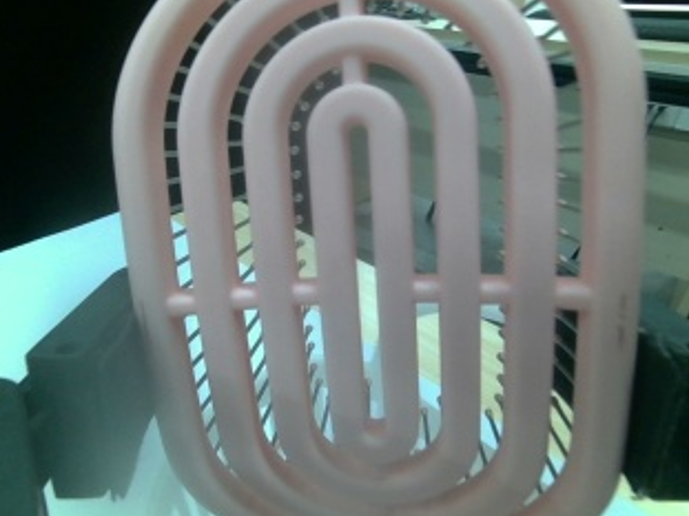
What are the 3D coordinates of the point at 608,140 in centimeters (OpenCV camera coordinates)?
(3.5, -1.6, 6.7)

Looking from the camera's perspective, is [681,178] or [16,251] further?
[681,178]

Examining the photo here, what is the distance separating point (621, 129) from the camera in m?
0.066

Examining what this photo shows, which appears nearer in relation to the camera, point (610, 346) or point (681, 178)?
point (610, 346)

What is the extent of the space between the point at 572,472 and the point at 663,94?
888mm

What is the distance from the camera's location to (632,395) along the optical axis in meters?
0.075

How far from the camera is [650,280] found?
1254 mm

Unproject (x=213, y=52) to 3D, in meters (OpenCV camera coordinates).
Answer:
(-0.018, -0.029, 0.066)

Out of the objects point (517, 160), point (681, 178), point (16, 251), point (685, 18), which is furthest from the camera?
point (685, 18)

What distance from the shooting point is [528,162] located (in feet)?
0.218

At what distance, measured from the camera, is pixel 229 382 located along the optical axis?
74mm

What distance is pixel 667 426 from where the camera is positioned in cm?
7.0

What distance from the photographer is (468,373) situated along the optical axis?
0.071 meters

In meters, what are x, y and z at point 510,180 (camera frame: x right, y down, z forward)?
(0.023, -0.011, 0.067)

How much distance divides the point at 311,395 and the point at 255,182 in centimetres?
3.4

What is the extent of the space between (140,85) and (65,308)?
0.310 metres

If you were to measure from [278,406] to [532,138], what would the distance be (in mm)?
53

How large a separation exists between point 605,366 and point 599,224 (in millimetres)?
20

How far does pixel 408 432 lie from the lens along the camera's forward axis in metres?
0.074

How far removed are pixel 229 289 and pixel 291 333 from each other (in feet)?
0.038

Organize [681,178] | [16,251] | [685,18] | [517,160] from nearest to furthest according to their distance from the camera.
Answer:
[517,160] → [16,251] → [681,178] → [685,18]

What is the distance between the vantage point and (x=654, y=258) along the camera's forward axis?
4.018 ft
